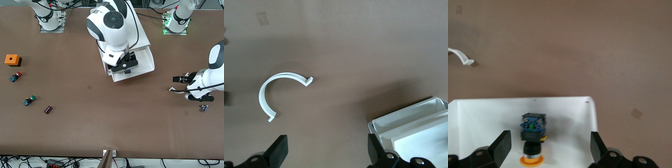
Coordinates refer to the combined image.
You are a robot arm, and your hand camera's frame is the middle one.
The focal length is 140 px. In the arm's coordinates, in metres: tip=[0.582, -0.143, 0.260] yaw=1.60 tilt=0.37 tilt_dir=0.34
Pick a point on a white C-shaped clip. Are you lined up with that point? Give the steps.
White C-shaped clip: pixel (262, 92)
Where the gripper would land: (322, 69)
Offset right in the picture ≈ -0.181 m
Offset up in the picture ≈ -0.056 m
Picture right, in the arm's axes = (cos(yaw), sin(yaw)) = (cos(1.60), sin(1.60)) = (-0.029, 1.000)
Picture up, in the arm's axes = (-sin(yaw), cos(yaw)) = (-1.000, -0.029)
Move = offset right × picture right + offset up × picture up = -0.181 × (-0.029, 1.000) + (-0.056) × (-1.000, -0.029) = (0.061, -0.179) m
New position = tip + move = (0.582, -0.143) + (0.061, -0.179) = (0.643, -0.322) m
Length of the move = √(0.061² + (-0.179)²) = 0.189 m
Lined up (within 0.02 m)? 0.189 ≥ 0.02, so no
